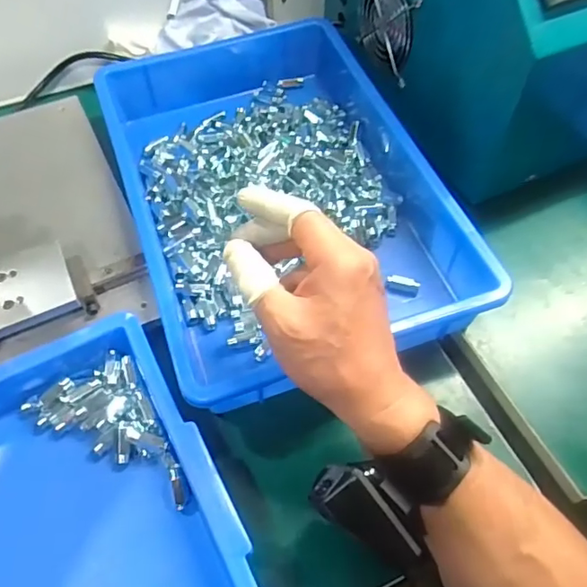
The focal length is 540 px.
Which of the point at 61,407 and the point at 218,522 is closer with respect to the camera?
the point at 218,522

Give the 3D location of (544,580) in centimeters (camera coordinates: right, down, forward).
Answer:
(13.8, 15.8, 29.8)

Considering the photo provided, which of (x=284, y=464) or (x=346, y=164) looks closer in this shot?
(x=284, y=464)

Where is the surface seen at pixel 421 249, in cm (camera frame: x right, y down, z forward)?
(11.3, -3.9, 48.0)

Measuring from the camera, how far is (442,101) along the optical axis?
484mm

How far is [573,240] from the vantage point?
0.476 meters

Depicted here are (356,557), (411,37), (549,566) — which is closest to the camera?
(549,566)

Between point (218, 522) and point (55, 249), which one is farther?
point (55, 249)

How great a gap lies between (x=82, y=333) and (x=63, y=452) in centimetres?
8.5

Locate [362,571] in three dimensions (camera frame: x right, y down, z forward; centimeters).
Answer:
(4.3, 17.5, 34.2)

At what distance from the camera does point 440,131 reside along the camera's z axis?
502 millimetres

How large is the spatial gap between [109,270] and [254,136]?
194mm

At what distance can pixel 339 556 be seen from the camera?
13.69 inches

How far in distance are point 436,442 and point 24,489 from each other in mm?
277

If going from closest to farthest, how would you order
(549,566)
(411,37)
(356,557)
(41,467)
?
1. (549,566)
2. (356,557)
3. (41,467)
4. (411,37)

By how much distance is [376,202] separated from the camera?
0.482 meters

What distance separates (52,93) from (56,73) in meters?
0.021

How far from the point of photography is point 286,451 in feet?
1.309

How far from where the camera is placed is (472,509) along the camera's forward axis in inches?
12.06

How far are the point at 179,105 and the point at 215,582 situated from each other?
0.459m

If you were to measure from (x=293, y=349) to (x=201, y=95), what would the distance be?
39.0 cm

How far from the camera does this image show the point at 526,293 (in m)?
0.464

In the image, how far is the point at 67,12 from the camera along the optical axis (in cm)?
57.9
